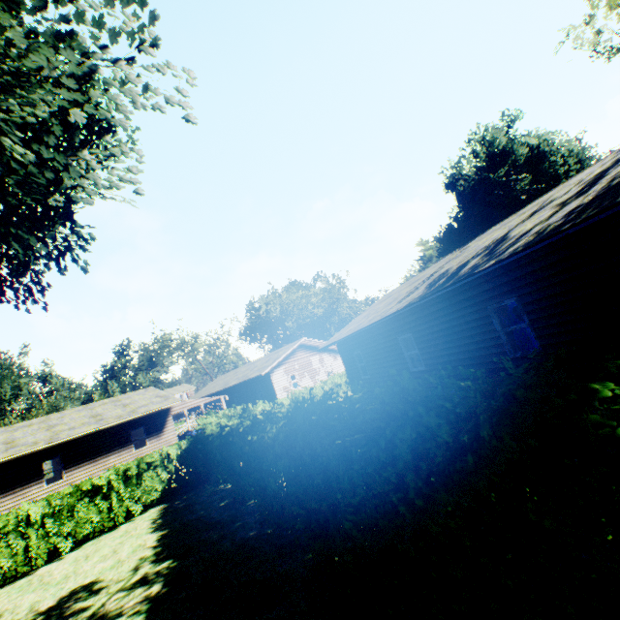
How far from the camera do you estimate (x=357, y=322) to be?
18062 mm

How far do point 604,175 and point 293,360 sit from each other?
1067 inches

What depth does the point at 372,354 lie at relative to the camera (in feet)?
54.0

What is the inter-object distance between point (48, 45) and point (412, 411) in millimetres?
13175

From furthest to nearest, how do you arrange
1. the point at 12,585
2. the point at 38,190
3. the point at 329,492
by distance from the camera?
the point at 12,585
the point at 38,190
the point at 329,492

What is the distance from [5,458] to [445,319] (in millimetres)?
24624

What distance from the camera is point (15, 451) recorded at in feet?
59.9

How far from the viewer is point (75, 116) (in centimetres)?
846

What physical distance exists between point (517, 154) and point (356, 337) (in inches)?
2000

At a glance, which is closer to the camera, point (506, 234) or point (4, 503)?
point (506, 234)

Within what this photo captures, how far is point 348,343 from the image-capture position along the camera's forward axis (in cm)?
1886

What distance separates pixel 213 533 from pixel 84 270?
986 centimetres

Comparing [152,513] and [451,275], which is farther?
[152,513]

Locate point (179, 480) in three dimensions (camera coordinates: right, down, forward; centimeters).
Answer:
(-617, 806, 1469)

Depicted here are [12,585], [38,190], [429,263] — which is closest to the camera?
[38,190]

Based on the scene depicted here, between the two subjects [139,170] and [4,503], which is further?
[4,503]

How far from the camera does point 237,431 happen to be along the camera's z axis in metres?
8.41

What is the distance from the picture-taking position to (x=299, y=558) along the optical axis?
253 inches

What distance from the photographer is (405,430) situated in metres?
2.87

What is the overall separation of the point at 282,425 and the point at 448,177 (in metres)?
70.1

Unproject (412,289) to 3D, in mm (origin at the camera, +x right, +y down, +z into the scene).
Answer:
(4636, -945, 14062)

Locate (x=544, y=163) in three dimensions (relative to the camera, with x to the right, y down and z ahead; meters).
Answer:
(40.80, -25.49, 53.84)

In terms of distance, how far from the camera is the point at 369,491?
3.72 metres
